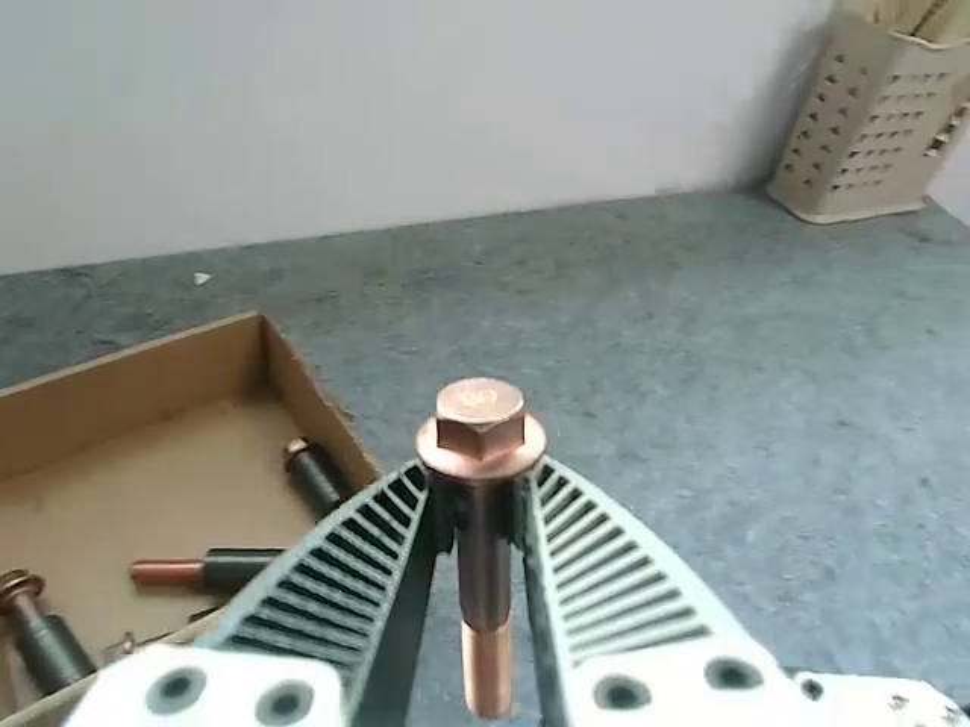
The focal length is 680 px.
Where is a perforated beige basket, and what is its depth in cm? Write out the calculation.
Position in the image: (887, 106)
Edge pixels: (842, 219), (917, 37)
Apparent span = √((917 - 842)² + (219 - 37)²) = 197 px
Actual span ≈ 16.1 cm
Depth = focal length × actual span / apparent span = 680 × 16.1 / 197 = 55.6 cm
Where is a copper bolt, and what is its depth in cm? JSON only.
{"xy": [482, 436], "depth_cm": 10.6}
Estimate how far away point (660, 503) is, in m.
0.368
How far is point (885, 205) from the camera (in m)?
0.647
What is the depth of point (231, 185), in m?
0.452
